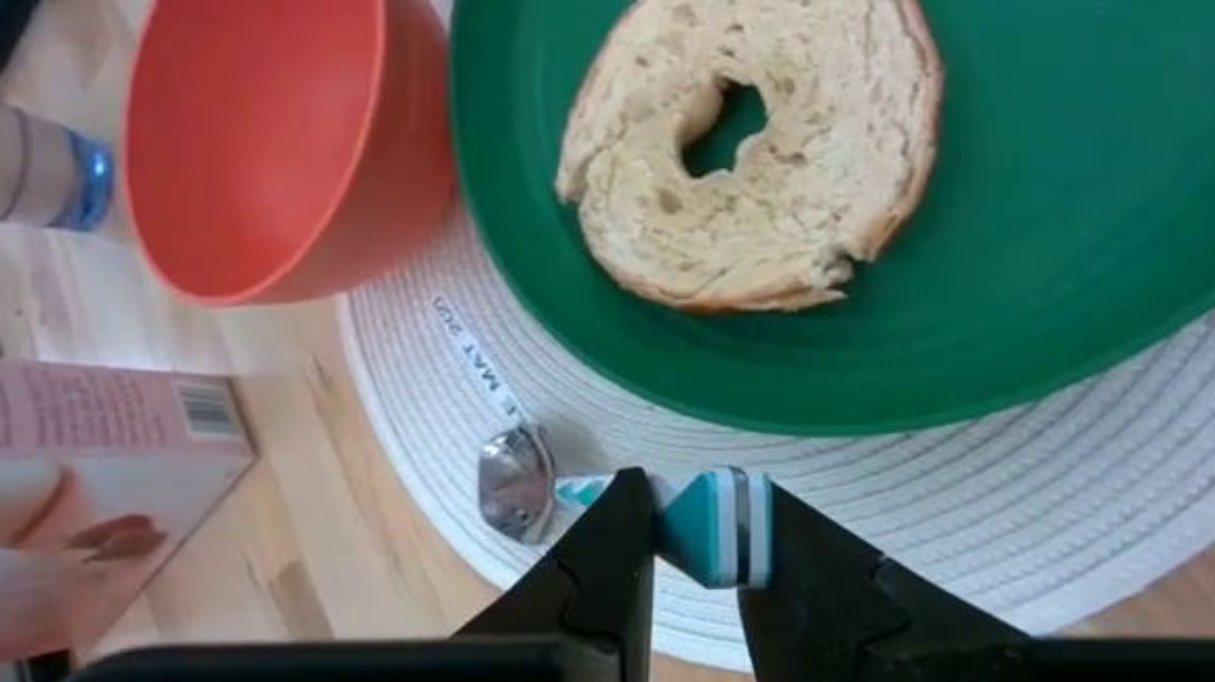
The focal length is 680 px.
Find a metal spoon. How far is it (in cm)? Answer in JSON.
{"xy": [514, 474], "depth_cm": 25.2}
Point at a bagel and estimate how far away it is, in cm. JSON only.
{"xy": [725, 241], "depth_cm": 19.5}
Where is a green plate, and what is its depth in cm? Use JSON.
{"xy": [1110, 209], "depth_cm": 16.3}
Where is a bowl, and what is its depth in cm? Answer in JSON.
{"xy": [291, 171], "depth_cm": 29.9}
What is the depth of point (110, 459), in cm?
28.5
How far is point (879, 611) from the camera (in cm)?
6.3
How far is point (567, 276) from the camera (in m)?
0.224
